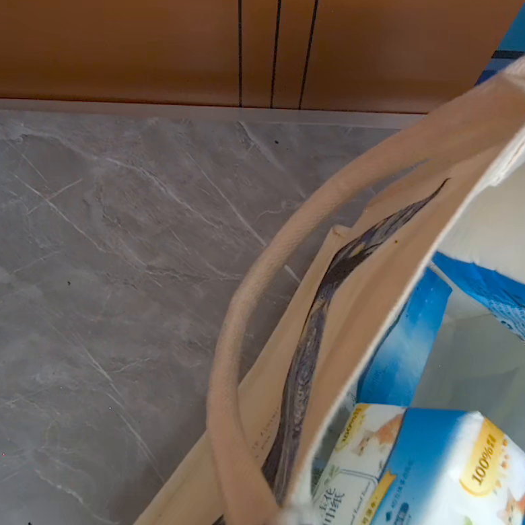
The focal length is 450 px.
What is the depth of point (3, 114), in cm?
49.9
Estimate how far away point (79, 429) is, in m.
0.40
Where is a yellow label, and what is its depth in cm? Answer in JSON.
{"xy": [479, 479], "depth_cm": 18.9}
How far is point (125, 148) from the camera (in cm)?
49.9
